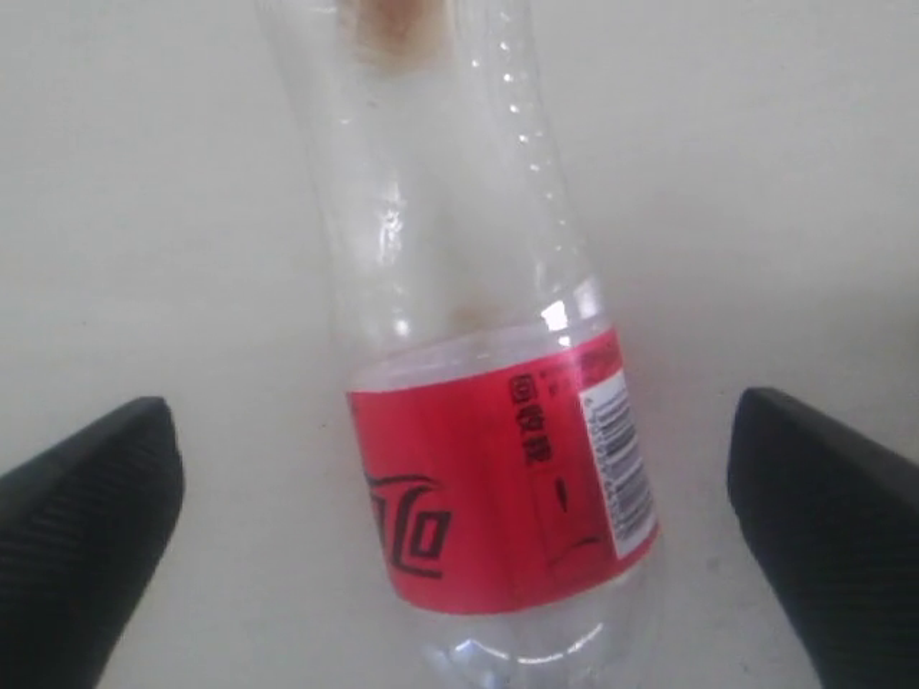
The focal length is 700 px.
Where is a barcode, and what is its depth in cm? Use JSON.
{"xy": [605, 402], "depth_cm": 13.2}
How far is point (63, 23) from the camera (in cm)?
20.5
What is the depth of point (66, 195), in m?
0.206
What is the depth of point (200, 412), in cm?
20.6
